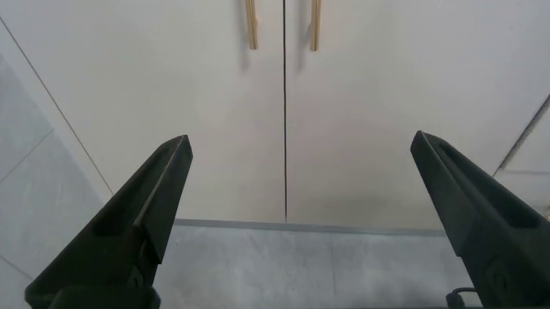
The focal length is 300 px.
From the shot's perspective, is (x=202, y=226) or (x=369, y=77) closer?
(x=369, y=77)

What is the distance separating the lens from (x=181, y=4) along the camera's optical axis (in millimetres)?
361

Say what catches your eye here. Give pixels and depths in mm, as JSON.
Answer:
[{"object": "doors", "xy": [374, 126], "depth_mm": 464}]

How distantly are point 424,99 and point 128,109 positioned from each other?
45.1 cm

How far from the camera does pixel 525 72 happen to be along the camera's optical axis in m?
0.390

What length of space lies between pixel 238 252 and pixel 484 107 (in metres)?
0.583

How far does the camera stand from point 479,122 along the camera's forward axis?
0.449 m

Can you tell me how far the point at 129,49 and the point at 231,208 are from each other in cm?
35.8

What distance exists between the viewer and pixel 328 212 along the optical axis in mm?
624

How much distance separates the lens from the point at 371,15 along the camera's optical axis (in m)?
0.353

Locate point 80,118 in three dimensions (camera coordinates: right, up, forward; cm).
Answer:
(-32.2, 5.9, 50.0)

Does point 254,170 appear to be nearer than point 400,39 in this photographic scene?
No

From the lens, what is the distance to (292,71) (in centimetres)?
40.9

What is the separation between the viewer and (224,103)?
454 millimetres

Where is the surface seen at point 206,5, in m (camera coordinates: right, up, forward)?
(-0.082, 0.178, 0.360)

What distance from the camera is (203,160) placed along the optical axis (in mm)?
540

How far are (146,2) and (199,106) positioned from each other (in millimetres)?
154

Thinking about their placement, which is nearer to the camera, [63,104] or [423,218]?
[63,104]
